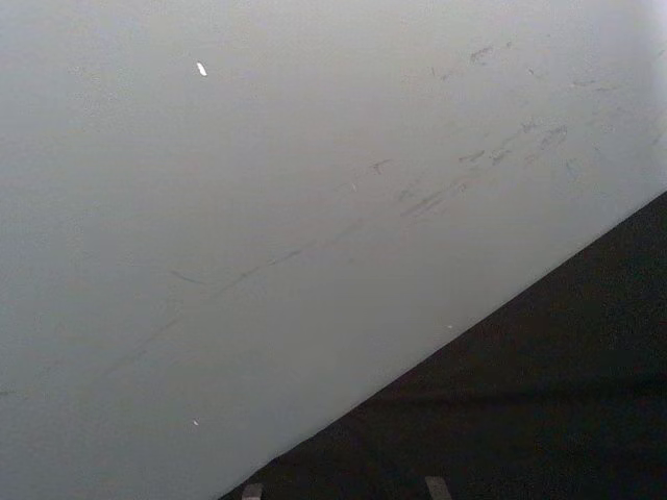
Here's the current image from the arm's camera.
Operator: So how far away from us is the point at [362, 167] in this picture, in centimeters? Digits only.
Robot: 38.9
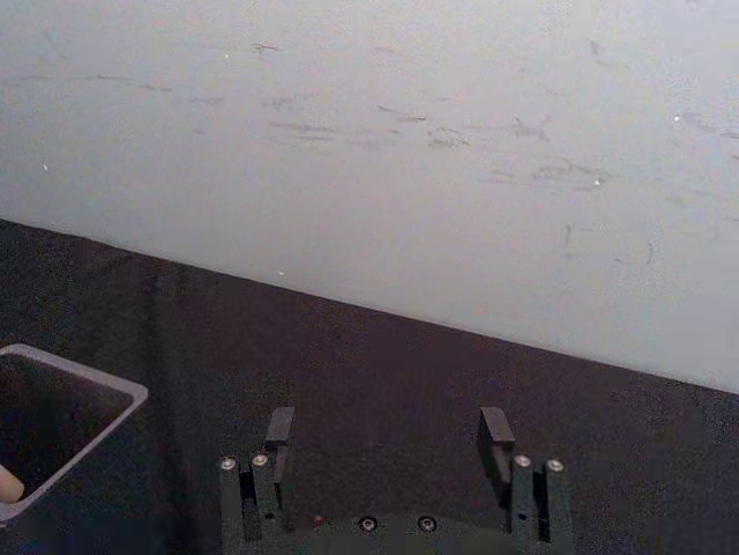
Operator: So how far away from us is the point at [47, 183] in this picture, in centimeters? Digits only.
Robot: 50.4
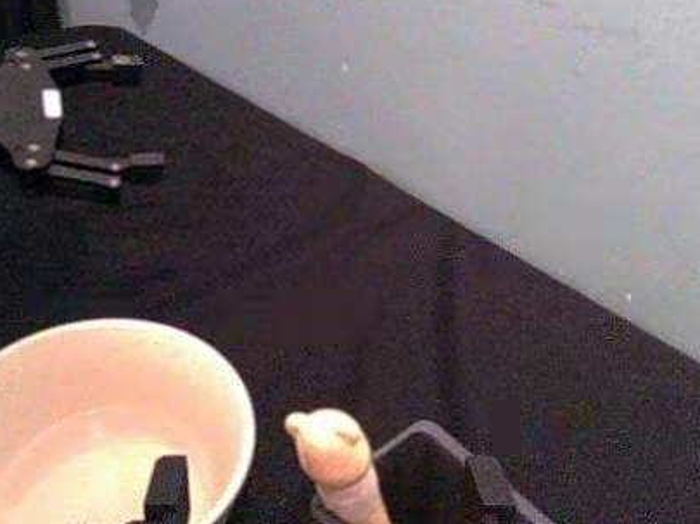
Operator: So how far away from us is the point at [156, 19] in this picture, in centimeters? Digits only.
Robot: 77.4
